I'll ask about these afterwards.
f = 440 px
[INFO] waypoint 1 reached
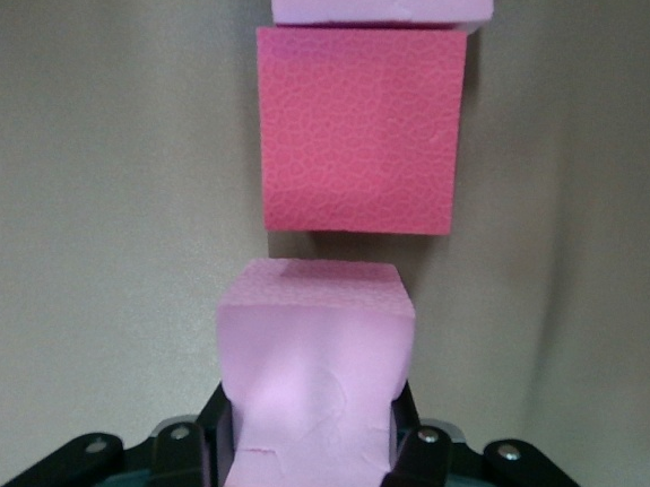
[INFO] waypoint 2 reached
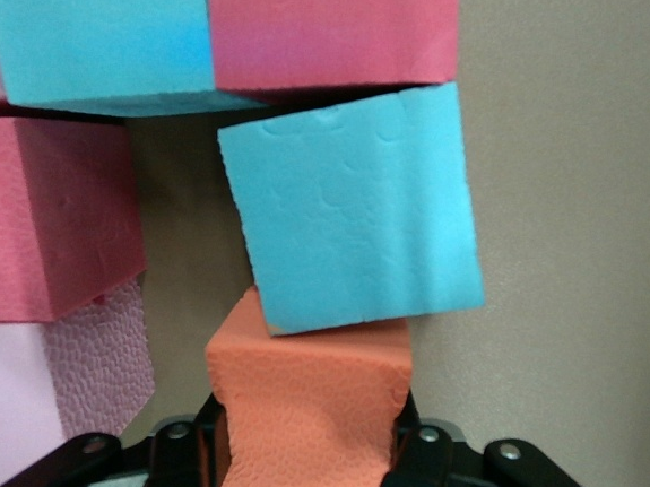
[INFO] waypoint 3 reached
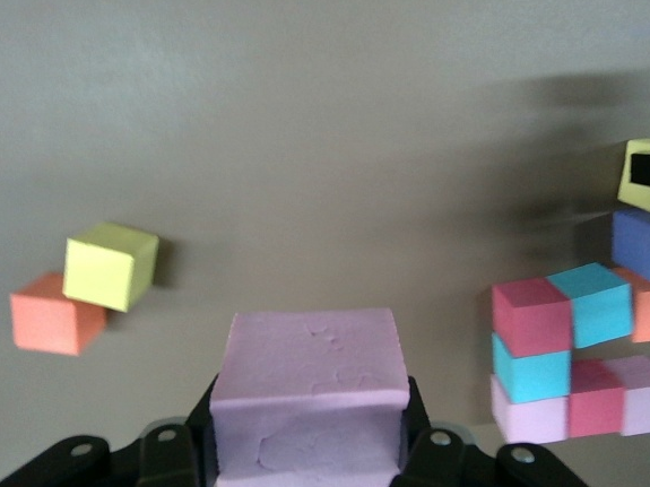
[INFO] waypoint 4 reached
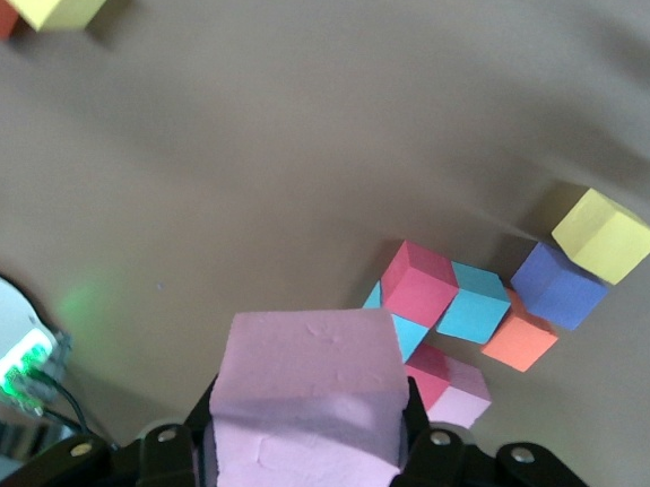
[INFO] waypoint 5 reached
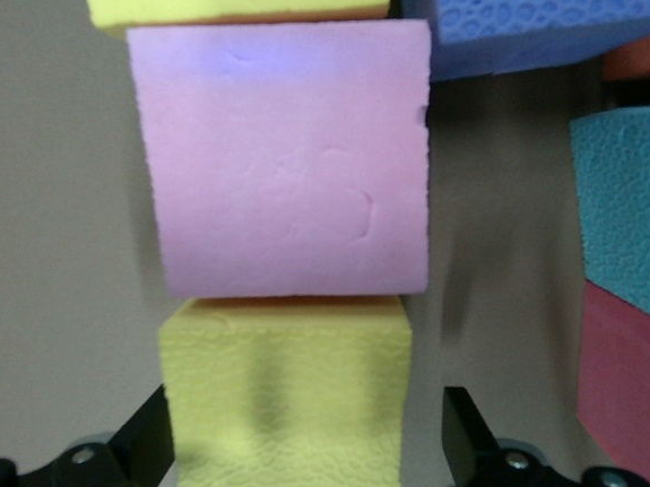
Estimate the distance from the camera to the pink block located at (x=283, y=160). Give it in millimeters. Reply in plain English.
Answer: Looking through the camera, the pink block located at (x=283, y=160) is about 96 mm away.
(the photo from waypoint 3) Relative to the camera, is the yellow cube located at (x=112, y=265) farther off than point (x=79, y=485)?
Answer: yes
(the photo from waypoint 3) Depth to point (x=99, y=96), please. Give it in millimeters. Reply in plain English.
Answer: In camera coordinates, point (x=99, y=96) has a depth of 429 mm.
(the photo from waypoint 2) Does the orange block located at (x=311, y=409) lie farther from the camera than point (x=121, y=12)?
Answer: yes
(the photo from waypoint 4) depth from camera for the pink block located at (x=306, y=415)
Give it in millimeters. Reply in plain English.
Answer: The pink block located at (x=306, y=415) appears at a camera distance of 127 mm.
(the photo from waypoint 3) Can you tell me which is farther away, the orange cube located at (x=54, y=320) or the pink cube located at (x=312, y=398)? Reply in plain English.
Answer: Between the orange cube located at (x=54, y=320) and the pink cube located at (x=312, y=398), the greater distance from the camera belongs to the orange cube.
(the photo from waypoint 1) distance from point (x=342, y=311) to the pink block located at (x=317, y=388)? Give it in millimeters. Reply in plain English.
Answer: The pink block located at (x=317, y=388) lies at a distance from point (x=342, y=311) of about 25 mm.
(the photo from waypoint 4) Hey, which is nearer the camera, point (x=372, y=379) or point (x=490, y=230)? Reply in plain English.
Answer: Of point (x=490, y=230) and point (x=372, y=379), the one nearer the lens is point (x=372, y=379).
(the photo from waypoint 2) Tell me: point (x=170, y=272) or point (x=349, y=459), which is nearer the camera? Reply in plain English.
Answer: Looking at point (x=170, y=272) and point (x=349, y=459), what sits nearer the lens is point (x=349, y=459).
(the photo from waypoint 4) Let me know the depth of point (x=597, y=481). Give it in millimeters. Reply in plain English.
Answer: The camera is separated from point (x=597, y=481) by 651 mm.
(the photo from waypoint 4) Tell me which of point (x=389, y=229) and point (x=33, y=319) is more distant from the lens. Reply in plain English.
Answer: Depth comparison of point (x=389, y=229) and point (x=33, y=319): the farther is point (x=33, y=319).
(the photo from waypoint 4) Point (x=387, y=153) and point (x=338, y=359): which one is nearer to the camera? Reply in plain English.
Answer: Looking at point (x=387, y=153) and point (x=338, y=359), the camera sits closer to point (x=338, y=359).
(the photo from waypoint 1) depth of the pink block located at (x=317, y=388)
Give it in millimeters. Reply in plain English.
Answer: The camera sees the pink block located at (x=317, y=388) at a depth of 131 mm.
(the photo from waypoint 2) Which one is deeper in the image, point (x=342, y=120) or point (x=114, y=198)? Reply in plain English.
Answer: Depth comparison of point (x=114, y=198) and point (x=342, y=120): the farther is point (x=114, y=198).
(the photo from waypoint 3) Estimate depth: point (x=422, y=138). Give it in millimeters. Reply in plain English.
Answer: The z-distance from the camera to point (x=422, y=138) is 435 mm.
